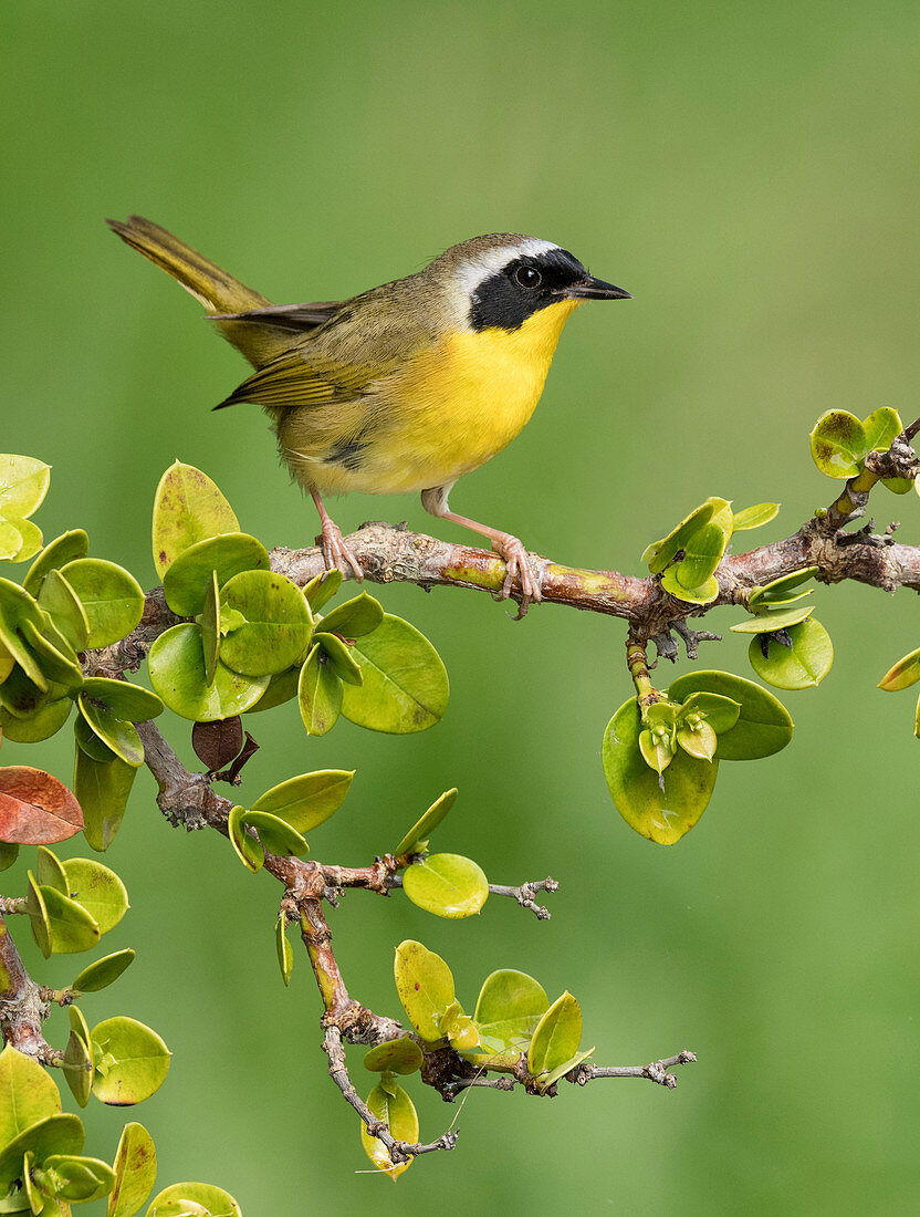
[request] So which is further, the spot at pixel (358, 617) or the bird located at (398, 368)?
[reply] bird located at (398, 368)
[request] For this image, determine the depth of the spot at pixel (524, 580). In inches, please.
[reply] 11.7
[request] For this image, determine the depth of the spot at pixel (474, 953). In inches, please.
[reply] 15.8
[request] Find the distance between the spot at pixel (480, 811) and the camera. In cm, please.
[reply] 41.1
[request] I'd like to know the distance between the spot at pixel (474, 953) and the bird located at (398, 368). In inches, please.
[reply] 4.9
